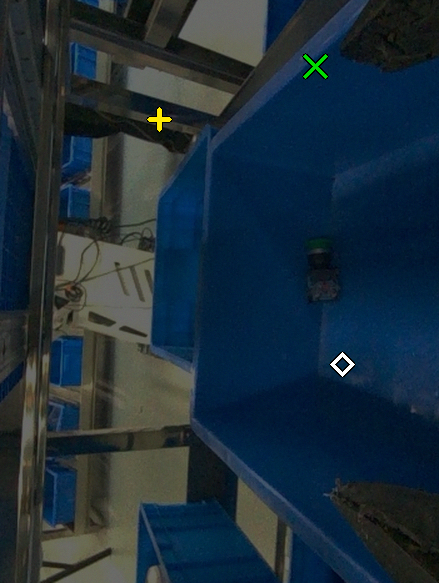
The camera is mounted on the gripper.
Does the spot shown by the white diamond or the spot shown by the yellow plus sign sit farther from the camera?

the spot shown by the yellow plus sign

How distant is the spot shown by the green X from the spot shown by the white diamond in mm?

345 mm

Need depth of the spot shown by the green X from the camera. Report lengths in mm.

381 mm

